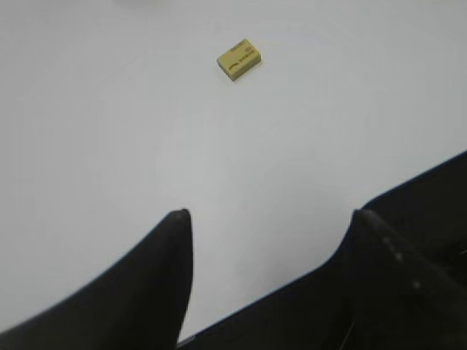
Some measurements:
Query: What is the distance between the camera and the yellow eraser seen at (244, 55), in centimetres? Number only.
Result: 35.7
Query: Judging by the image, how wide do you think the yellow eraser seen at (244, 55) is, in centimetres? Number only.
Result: 2.3
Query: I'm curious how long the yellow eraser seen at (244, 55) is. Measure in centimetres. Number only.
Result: 3.2
